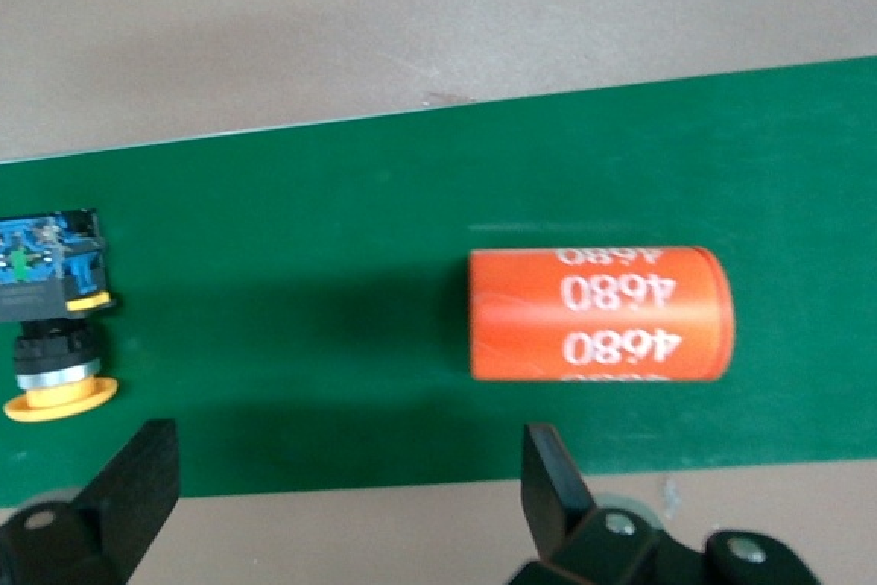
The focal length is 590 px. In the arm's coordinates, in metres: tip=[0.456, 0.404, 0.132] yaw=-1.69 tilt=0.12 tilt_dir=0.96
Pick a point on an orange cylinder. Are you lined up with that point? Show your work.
Orange cylinder: at (619, 313)
Where the gripper would land: (384, 367)
Offset right in the image: about 0.081 m
Offset up in the image: about 0.030 m
Image right, in the arm's axes = (cos(yaw), sin(yaw)) = (cos(-1.69), sin(-1.69)) = (-0.119, -0.993)
Image up, in the arm's axes = (-sin(yaw), cos(yaw)) = (0.993, -0.119)
Move = offset right * image right + offset up * image up = 0.081 * (-0.119, -0.993) + 0.030 * (0.993, -0.119) = (0.020, -0.084) m
Goal = tip + move = (0.456, 0.404) + (0.020, -0.084) = (0.476, 0.320) m
Length of the move = sqrt(0.020^2 + (-0.084)^2) = 0.086 m
Lined up (within 0.02 m)? 0.086 >= 0.02, so no
